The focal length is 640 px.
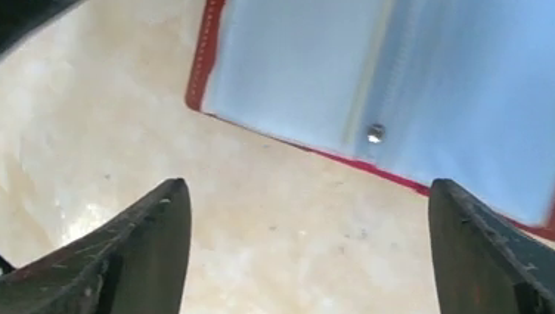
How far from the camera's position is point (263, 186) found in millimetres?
273

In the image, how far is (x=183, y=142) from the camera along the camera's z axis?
0.282m

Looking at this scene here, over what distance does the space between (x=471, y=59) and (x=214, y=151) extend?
0.116 m

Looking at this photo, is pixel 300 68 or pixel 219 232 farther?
pixel 219 232

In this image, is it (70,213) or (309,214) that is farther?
(70,213)

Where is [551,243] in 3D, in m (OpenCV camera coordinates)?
(0.101, 0.032, 0.232)

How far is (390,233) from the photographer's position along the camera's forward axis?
0.841 feet

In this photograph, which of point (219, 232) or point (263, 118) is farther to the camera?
point (219, 232)

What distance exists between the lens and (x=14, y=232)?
0.334m

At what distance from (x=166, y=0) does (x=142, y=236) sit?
0.179m

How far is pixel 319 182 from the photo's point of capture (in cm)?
26.2

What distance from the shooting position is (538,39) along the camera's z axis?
0.207 m

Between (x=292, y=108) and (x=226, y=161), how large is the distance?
4.5 cm

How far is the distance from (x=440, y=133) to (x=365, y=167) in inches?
1.36

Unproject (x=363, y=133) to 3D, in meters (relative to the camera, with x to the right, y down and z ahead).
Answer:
(0.033, -0.009, 0.241)

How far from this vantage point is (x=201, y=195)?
0.286 meters

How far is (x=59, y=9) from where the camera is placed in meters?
0.180

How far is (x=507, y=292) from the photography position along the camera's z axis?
0.086 m

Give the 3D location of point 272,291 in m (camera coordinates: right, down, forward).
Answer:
(-0.002, 0.058, 0.285)

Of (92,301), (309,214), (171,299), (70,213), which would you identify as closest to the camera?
(92,301)

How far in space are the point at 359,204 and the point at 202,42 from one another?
0.092m

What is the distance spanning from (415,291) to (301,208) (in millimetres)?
57

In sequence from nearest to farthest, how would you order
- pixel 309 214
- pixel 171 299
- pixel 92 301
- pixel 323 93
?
pixel 92 301, pixel 171 299, pixel 323 93, pixel 309 214
